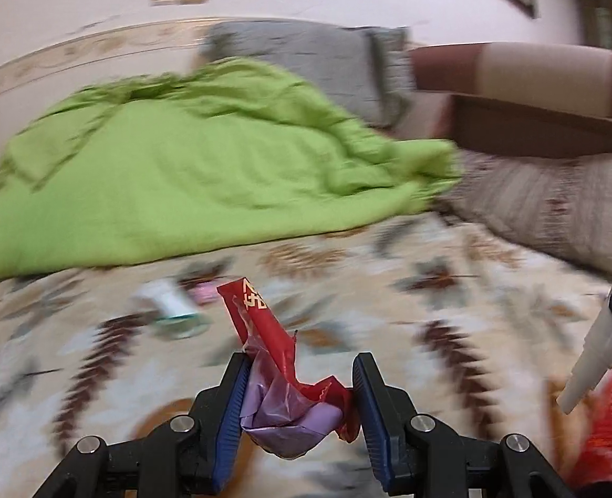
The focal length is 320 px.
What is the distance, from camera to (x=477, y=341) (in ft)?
1.01

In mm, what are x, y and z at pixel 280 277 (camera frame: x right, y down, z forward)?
(-37, 41, 463)

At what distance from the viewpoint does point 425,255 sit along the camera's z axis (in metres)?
0.53

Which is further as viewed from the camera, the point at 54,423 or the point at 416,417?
the point at 54,423

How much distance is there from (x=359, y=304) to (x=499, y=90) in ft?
2.64

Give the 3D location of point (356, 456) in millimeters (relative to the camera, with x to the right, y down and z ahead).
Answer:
(37, 148, 196)

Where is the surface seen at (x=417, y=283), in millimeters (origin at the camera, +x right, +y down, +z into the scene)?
(161, 48, 443)

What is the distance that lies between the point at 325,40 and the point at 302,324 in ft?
2.89

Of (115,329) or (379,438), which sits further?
(115,329)

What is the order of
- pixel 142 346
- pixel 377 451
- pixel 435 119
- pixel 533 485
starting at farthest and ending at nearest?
pixel 435 119
pixel 142 346
pixel 377 451
pixel 533 485

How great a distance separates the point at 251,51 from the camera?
2.510 ft

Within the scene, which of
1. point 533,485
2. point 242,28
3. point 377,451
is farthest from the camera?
point 242,28

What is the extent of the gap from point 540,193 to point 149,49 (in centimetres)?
110.0

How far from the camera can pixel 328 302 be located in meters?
0.39

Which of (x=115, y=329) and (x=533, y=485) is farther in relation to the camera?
(x=115, y=329)

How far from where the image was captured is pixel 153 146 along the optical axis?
1.980 ft

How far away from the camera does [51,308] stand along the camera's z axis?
1.199 ft

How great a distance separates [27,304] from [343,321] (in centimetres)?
48.9

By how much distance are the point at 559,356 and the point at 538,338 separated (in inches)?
1.46

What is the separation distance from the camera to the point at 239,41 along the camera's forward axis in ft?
2.46

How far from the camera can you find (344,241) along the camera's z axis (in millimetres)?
591

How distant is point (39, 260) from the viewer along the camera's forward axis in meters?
0.43

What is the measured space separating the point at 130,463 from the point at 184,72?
1013 mm
